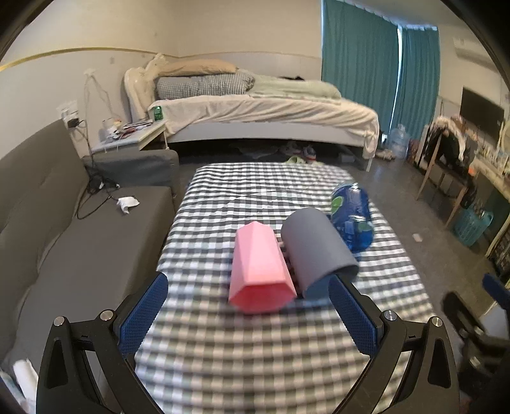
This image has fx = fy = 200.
### Please work out how wide the pink hexagonal cup at (261, 282) is. Give it in centimeters. Format: JSON
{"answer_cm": 5.7}

### please estimate depth for the pink hexagonal cup at (261, 282)
Give it in centimeters. Format: JSON
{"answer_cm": 16.8}

